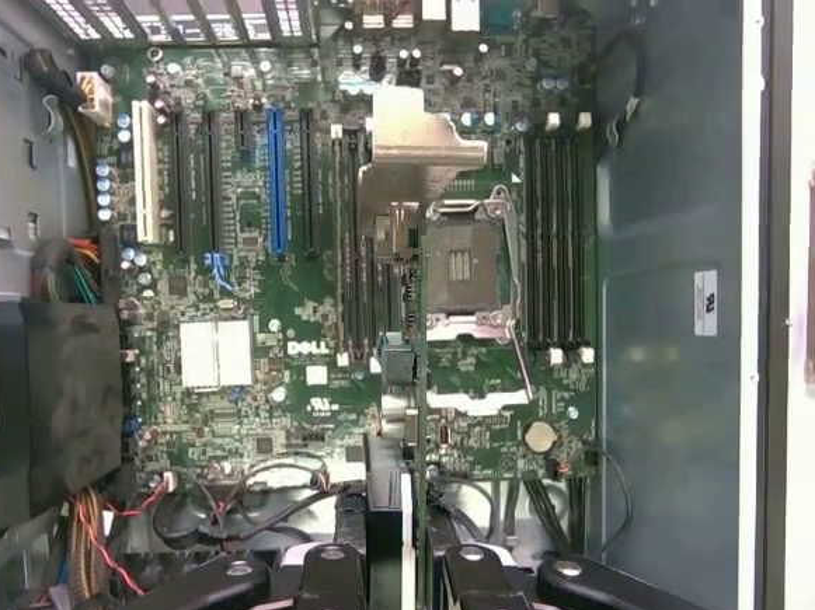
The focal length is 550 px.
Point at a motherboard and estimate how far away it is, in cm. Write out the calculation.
Pixel: (261, 305)
Edge pixels: (119, 254), (595, 245)
Span in the image = sqrt((595 - 119)^2 + (254 - 245)^2) = 476 px
True span: about 30.5 cm
Depth = focal length * true span / span in the image = 550 * 30.5 / 476 = 35.2 cm
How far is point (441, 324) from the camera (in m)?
0.354
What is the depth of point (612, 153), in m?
0.344
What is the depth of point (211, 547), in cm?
33.7
